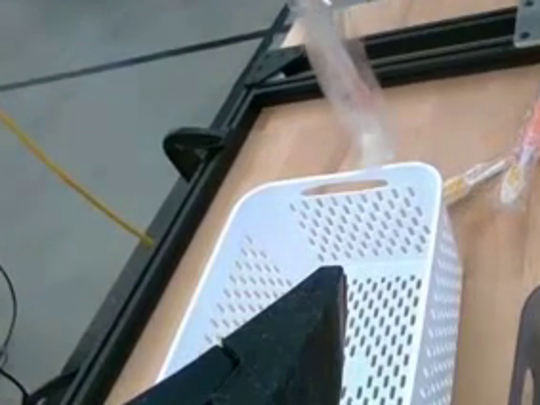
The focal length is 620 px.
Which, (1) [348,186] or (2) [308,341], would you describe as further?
(1) [348,186]

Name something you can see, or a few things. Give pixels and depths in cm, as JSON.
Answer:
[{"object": "wrapped pink toothbrush", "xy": [329, 27], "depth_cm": 21.8}]

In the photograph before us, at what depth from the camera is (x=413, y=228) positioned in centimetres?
40.0

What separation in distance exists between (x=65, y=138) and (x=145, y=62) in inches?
21.18

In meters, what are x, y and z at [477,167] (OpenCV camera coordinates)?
(0.157, -0.027, 0.448)

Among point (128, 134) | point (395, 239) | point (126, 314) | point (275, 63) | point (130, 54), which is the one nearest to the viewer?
point (395, 239)

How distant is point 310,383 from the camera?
79 millimetres

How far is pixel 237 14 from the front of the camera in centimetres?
305.8

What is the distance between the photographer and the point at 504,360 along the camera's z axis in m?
0.346

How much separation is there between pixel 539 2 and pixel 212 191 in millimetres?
349

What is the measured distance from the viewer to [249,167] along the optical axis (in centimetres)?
60.1

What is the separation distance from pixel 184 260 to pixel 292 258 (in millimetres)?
135

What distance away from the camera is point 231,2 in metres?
3.180

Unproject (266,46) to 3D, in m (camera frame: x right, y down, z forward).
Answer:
(-0.008, -0.671, 2.689)

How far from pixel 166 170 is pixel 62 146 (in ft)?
2.553

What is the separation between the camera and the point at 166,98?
2767 mm

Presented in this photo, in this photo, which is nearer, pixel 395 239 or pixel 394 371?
pixel 394 371

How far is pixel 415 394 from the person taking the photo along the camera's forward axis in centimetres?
27.5
